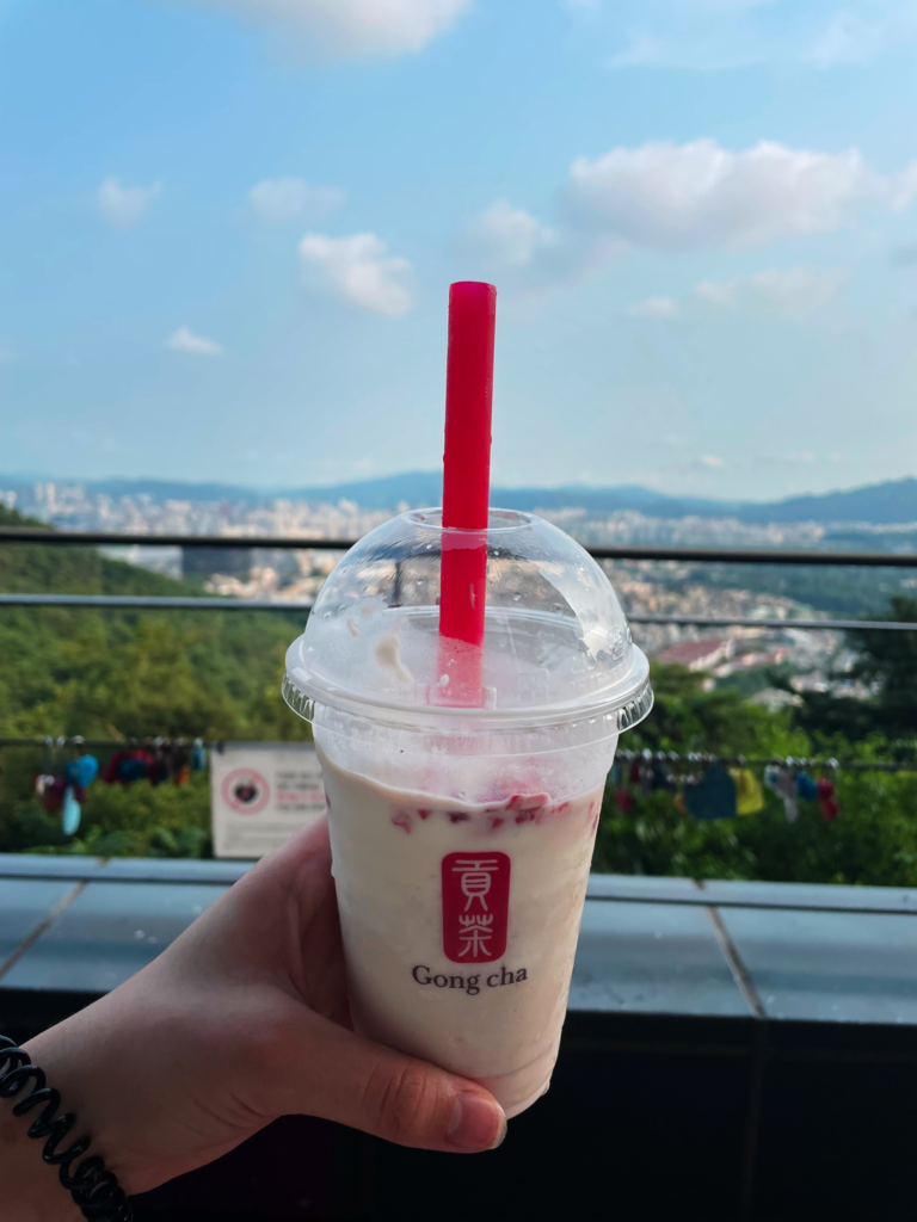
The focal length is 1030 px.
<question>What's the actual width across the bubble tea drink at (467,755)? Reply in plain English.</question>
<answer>That'd be about 8.2 centimeters.</answer>
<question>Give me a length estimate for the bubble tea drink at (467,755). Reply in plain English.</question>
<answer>Roughly 22.0 centimeters.</answer>
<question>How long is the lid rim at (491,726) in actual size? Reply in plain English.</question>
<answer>Maybe 9.8 centimeters.</answer>
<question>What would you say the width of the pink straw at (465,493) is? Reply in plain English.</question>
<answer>Maybe 1.2 centimeters.</answer>
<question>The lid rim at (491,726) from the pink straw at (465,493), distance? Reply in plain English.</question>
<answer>Straight line: 6.2 centimeters.</answer>
